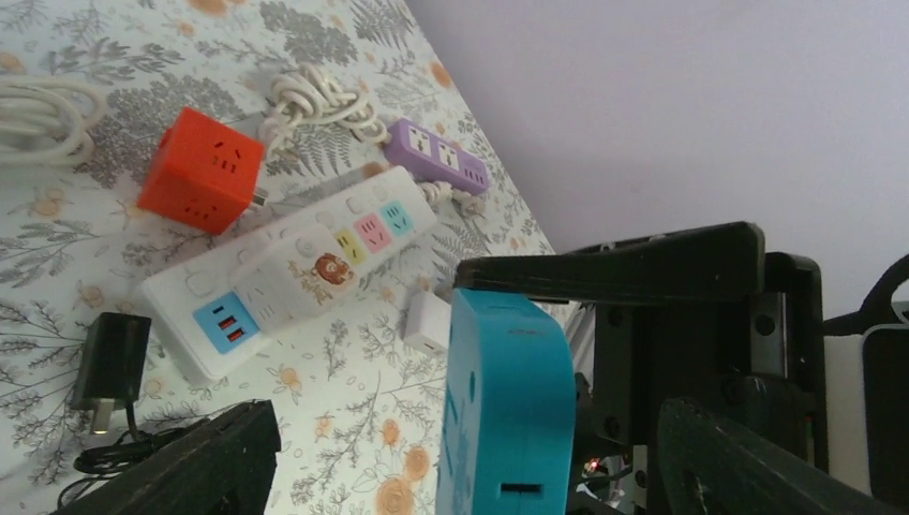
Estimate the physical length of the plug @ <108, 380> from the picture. 64mm
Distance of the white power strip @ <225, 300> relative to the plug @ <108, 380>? 82mm
